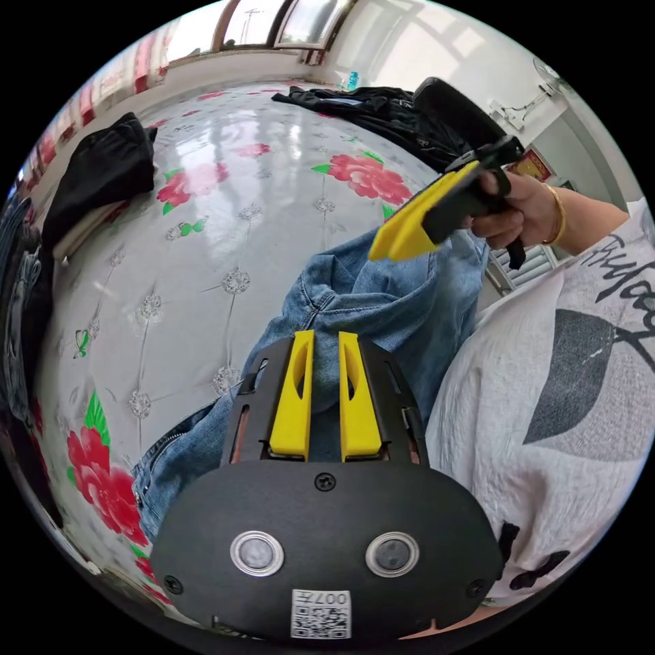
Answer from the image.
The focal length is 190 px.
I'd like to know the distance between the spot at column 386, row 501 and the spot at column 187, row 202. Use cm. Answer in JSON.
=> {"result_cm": 42.1}
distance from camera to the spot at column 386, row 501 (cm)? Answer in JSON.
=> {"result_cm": 4.0}
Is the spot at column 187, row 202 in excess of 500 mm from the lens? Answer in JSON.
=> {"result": false}
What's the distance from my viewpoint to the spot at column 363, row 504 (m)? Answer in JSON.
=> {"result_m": 0.040}
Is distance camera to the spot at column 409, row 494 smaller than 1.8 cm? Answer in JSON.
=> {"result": false}
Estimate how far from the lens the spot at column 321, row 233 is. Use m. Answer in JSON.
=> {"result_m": 0.269}
